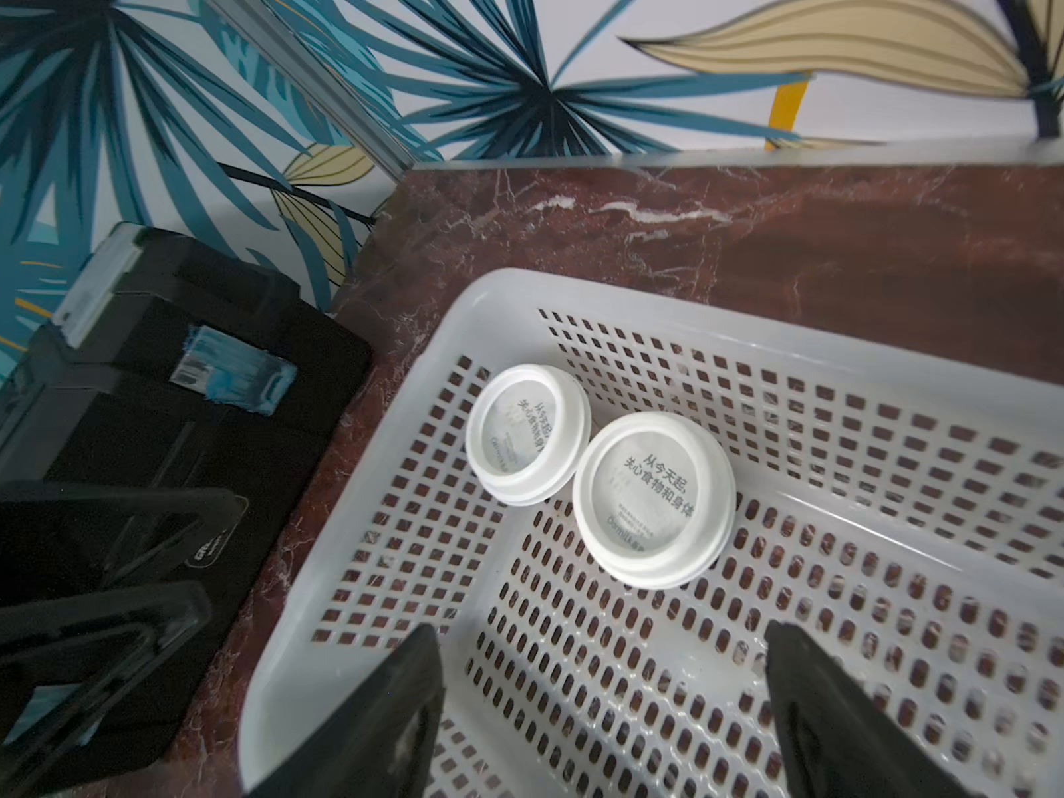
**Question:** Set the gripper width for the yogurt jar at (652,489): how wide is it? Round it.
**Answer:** Looks like 7 cm.

